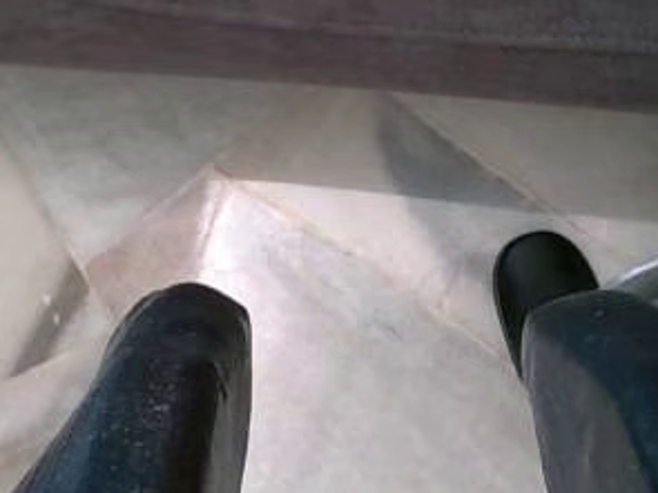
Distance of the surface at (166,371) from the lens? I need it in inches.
about 2.9 inches

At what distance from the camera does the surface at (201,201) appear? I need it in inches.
about 26.4 inches

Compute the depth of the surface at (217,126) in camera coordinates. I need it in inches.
about 26.6 inches

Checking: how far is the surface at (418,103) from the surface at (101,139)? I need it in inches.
about 9.4 inches

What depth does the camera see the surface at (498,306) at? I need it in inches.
about 24.9 inches

